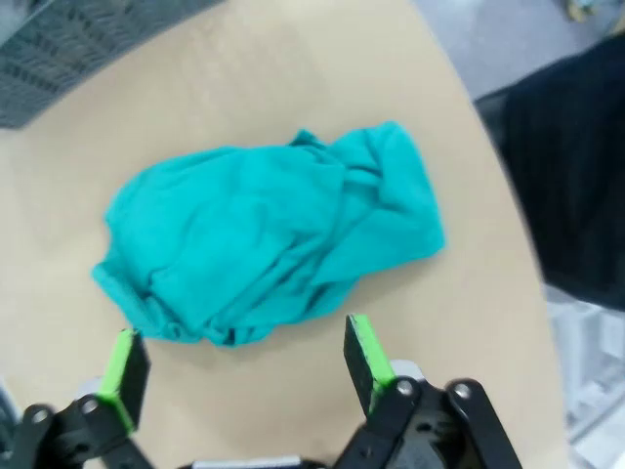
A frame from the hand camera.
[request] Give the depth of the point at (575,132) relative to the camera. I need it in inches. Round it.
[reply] Around 11 inches.
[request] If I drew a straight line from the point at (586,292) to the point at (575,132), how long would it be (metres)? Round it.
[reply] That's roughly 0.19 metres.
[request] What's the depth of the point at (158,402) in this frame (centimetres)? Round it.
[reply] Roughly 29 centimetres from the viewpoint.
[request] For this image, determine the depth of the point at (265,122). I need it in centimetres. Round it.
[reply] About 28 centimetres.
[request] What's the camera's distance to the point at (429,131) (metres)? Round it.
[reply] About 0.29 metres from the camera.
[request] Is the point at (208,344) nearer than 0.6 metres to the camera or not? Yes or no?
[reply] yes
